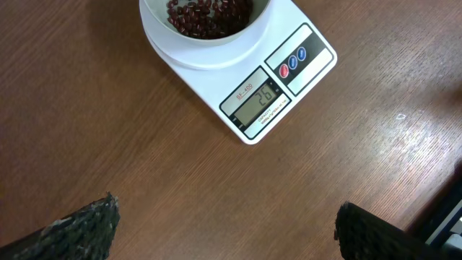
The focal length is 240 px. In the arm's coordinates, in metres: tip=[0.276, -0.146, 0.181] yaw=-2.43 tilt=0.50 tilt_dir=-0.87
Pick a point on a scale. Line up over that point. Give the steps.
Scale: pixel (253, 75)
Where the gripper would land: (228, 164)
Offset right in the image ≈ 0.026 m
Offset up in the image ≈ 0.104 m
Image right, in the arm's axes = (cos(yaw), sin(yaw)) = (cos(-2.43), sin(-2.43)) = (-0.757, -0.653)
Image up, in the arm's axes = (-sin(yaw), cos(yaw)) = (0.653, -0.757)
Move = offset right × image right + offset up × image up = 0.026 × (-0.757, -0.653) + 0.104 × (0.653, -0.757) = (0.048, -0.096) m
New position = tip + move = (0.276, -0.146) + (0.048, -0.096) = (0.324, -0.242) m
Distance to move = √(0.048² + (-0.096)²) = 0.107 m
Lined up before moving (within 0.02 m)? 0.107 ≥ 0.02, so no
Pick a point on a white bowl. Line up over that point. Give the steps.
White bowl: pixel (258, 17)
Where the gripper would land: (228, 164)
Offset right in the image ≈ 0.024 m
Offset up in the image ≈ 0.136 m
Image right, in the arm's axes = (cos(yaw), sin(yaw)) = (cos(-2.43), sin(-2.43)) = (-0.757, -0.653)
Image up, in the arm's axes = (-sin(yaw), cos(yaw)) = (0.653, -0.757)
Move = offset right × image right + offset up × image up = 0.024 × (-0.757, -0.653) + 0.136 × (0.653, -0.757) = (0.071, -0.119) m
New position = tip + move = (0.276, -0.146) + (0.071, -0.119) = (0.347, -0.265) m
Distance to move = √(0.071² + (-0.119)²) = 0.139 m
Lined up before moving (within 0.02 m)? 0.139 ≥ 0.02, so no
